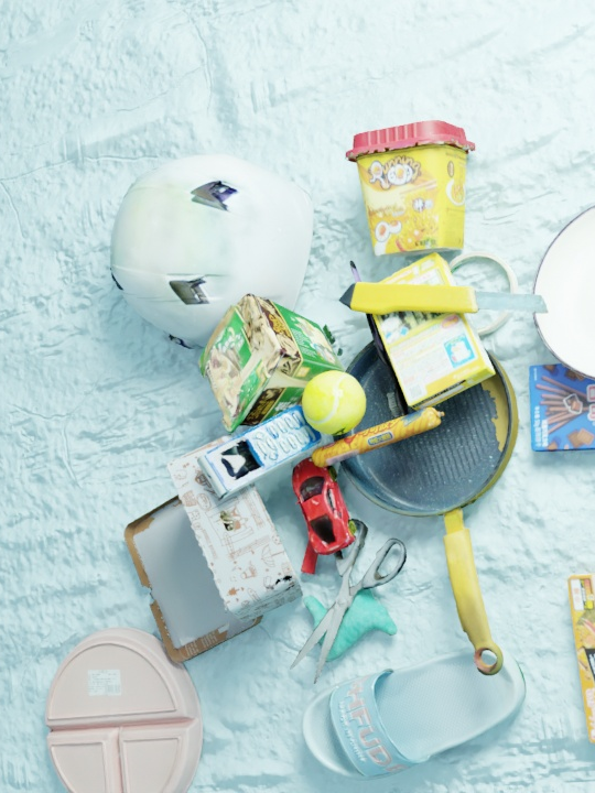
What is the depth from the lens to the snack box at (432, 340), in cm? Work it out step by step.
Edges: (398, 270), (452, 396)
Actual size across the view ≈ 13.6 cm
Apparent size = √((452 − 398)² + (396 − 270)²) = 137 px
Focal length ≈ 1010 px
Depth = focal length × actual size / apparent size = 1010 × 13.6 / 137 = 100.3 cm
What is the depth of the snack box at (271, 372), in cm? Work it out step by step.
Edges: (213, 395), (331, 333)
Actual size across the view ≈ 14.1 cm
Apparent size = √((331 − 213)² + (395 − 333)²) = 133 px
Depth = focal length × actual size / apparent size = 1010 × 14.1 / 133 = 107.1 cm
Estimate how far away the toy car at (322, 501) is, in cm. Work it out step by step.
Edges: (308, 458), (336, 552)
Actual size across the view ≈ 10.4 cm
Apparent size = √((336 − 308)² + (552 − 458)²) = 98 px
Depth = focal length × actual size / apparent size = 1010 × 10.4 / 98 = 107.2 cm
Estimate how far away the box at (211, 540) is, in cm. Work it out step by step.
Edges: (170, 462), (248, 628)
Actual size across the view ≈ 20.3 cm
Apparent size = √((248 − 170)² + (628 − 462)²) = 183 px
Depth = focal length × actual size / apparent size = 1010 × 20.3 / 183 = 112.0 cm
